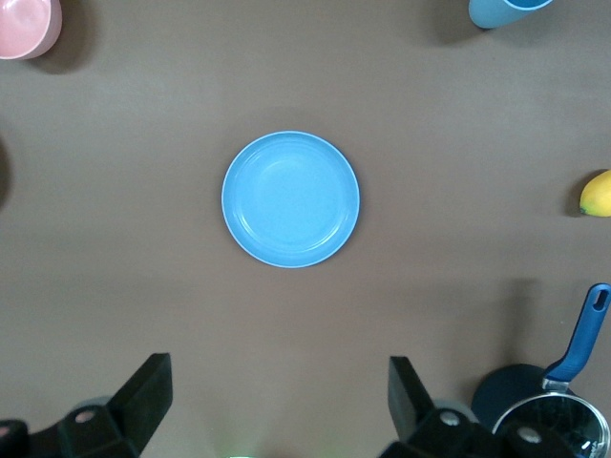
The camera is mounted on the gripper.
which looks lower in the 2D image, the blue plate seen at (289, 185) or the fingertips the fingertips
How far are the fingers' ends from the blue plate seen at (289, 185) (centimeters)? 40.2 cm
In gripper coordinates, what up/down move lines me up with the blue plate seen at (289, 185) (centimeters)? up 8.1 cm
